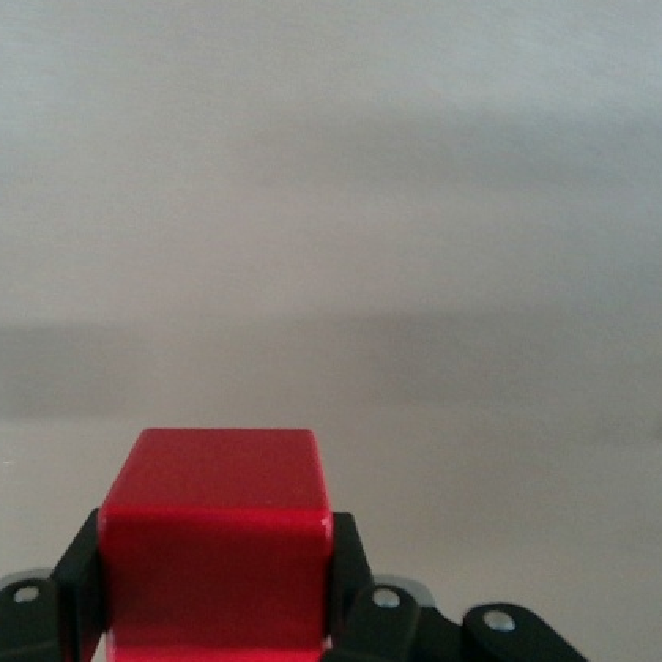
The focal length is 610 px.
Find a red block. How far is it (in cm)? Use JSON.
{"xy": [211, 557], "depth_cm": 12.7}
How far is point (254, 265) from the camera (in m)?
0.31
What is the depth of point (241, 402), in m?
0.34
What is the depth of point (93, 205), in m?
0.29
